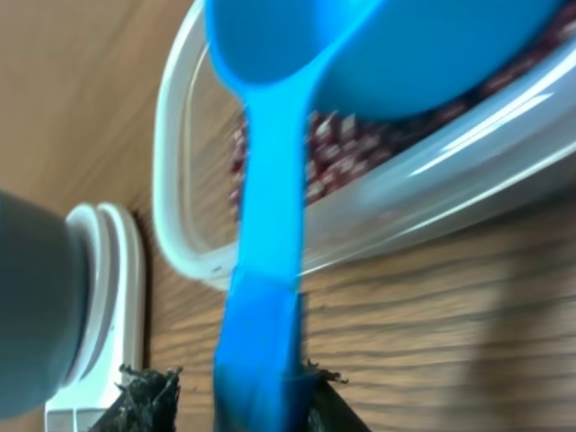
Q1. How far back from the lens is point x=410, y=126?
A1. approx. 4.7in

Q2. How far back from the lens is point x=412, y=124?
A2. approx. 4.7in

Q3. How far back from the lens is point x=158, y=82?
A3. approx. 15.2in

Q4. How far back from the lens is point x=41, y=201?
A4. approx. 24.8in

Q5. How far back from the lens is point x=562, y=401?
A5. approx. 5.0in

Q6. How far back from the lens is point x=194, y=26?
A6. approx. 6.9in

